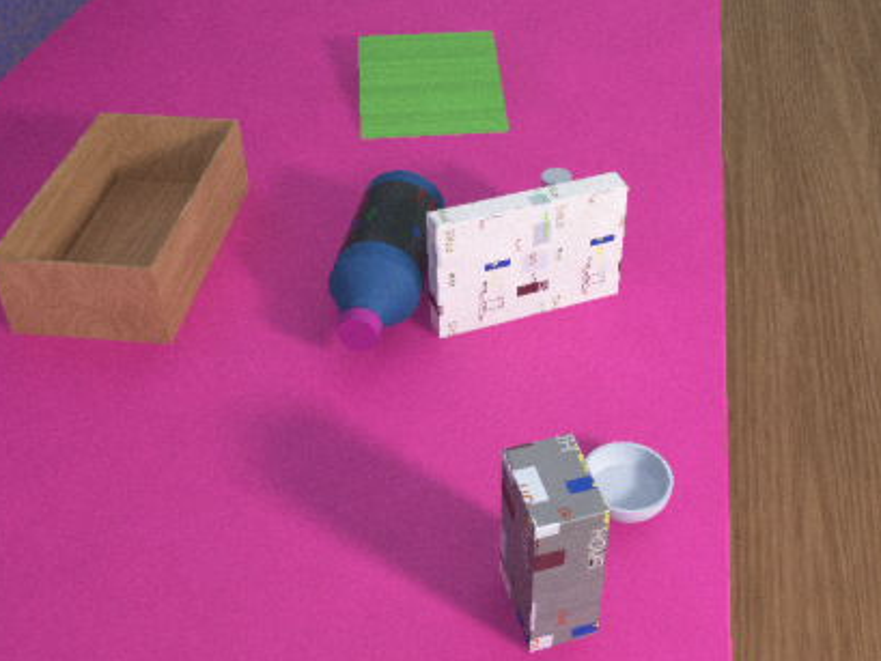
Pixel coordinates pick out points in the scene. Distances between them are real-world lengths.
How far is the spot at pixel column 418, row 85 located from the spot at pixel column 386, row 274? 14.6 in
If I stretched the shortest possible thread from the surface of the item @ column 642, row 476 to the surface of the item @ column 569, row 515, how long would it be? 1.3 in
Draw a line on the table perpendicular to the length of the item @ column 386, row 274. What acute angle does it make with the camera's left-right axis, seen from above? 12 degrees
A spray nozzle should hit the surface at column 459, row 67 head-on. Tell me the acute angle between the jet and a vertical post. 11 degrees
